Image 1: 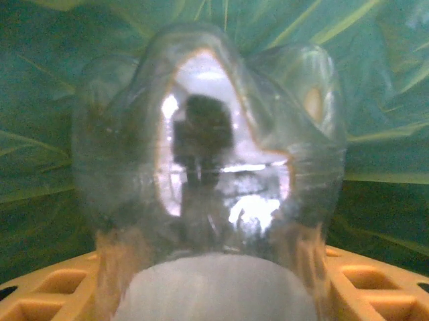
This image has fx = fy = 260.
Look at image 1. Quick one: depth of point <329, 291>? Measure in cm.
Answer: Its depth is about 6.3 cm.
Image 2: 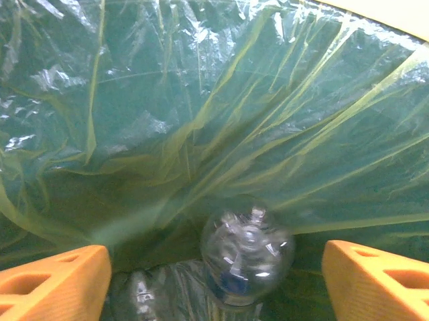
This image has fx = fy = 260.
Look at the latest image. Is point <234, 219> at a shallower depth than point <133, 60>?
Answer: No
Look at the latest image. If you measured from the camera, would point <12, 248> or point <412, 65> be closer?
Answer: Should be point <412, 65>.
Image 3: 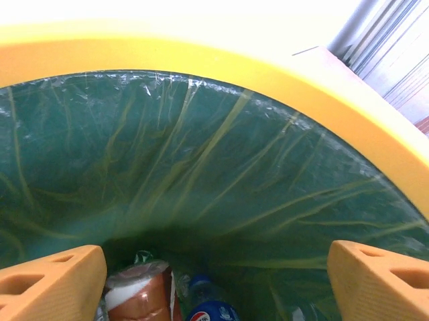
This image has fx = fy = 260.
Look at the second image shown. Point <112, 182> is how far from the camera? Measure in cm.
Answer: That's 12.0 cm.
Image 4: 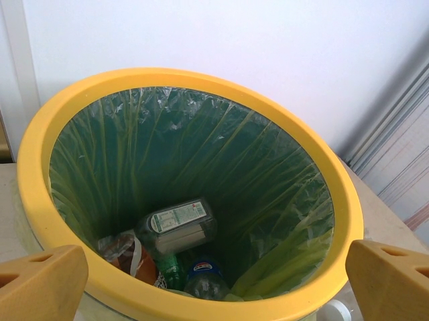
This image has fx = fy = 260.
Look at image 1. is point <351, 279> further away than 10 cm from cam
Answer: No
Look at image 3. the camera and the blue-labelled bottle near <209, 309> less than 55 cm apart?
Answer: Yes
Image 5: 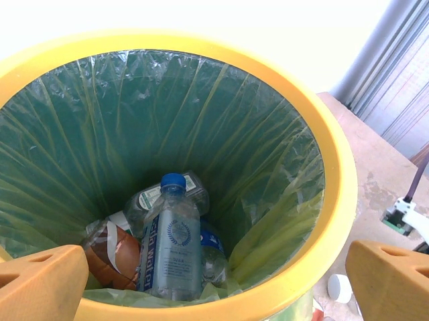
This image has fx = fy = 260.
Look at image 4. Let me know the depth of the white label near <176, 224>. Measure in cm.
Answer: About 36.4 cm.
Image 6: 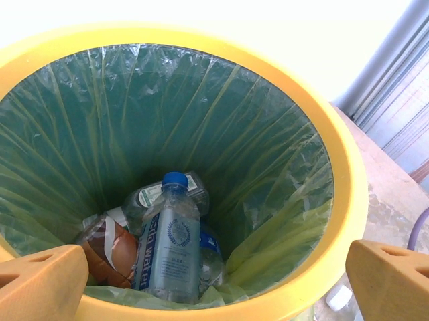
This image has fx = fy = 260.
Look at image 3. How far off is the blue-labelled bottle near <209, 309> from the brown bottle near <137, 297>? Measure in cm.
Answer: It comes to 9.0 cm.
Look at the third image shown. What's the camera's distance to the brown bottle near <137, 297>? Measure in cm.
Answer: Around 20.5 cm.
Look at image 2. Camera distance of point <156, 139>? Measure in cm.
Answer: It's 10.9 cm away.
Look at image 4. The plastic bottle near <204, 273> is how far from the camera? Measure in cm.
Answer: Around 35.5 cm.
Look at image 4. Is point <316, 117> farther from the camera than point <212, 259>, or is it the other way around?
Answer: Point <316, 117>, I'd say.
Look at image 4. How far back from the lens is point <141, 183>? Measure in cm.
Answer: Its depth is about 37.1 cm.
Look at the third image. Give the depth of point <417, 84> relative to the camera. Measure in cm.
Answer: 62.7 cm.
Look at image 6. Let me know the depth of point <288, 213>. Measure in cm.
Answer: The camera is 22.7 cm from point <288, 213>.
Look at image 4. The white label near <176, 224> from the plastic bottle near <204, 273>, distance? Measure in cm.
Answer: They're about 7.7 cm apart.
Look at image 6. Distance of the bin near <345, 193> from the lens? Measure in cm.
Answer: 17.5 cm, roughly.
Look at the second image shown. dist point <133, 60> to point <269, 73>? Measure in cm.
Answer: Approximately 4.8 cm.
